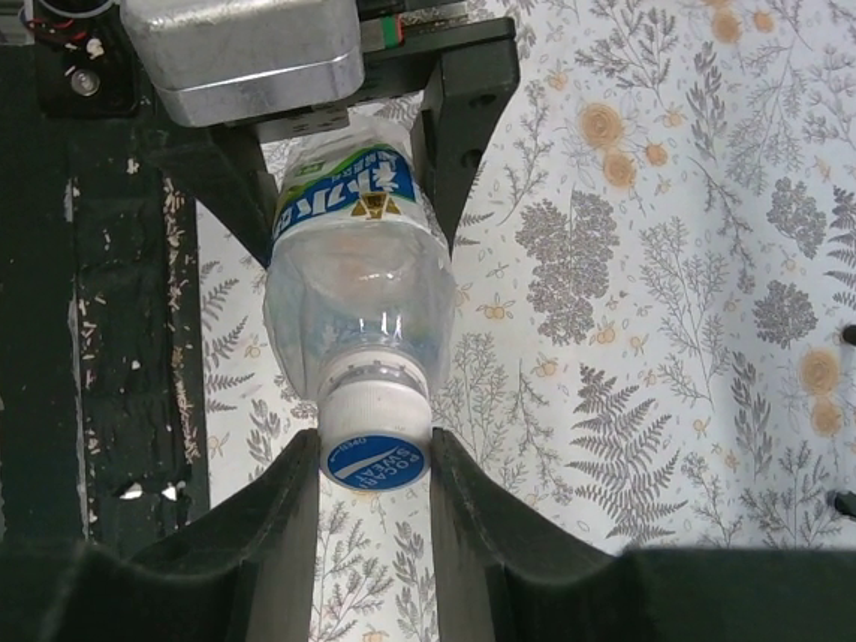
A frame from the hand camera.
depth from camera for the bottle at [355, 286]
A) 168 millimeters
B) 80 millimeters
A)
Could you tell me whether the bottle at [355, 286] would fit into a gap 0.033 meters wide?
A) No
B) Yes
A)
